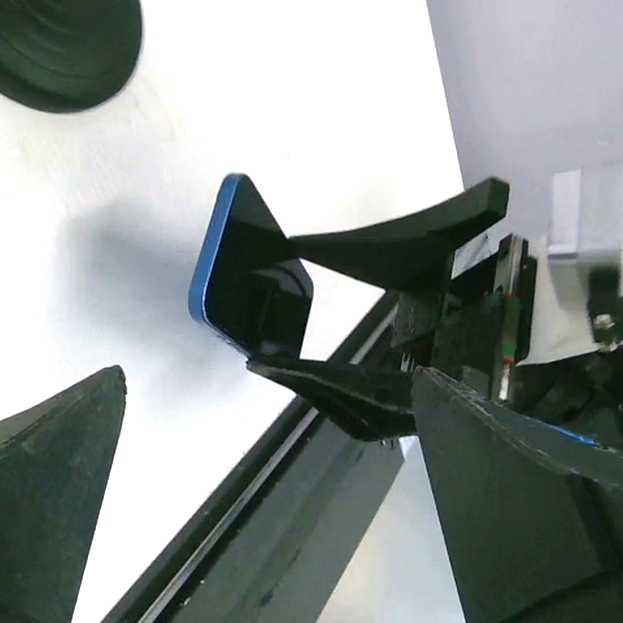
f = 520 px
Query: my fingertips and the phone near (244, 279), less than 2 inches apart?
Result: no
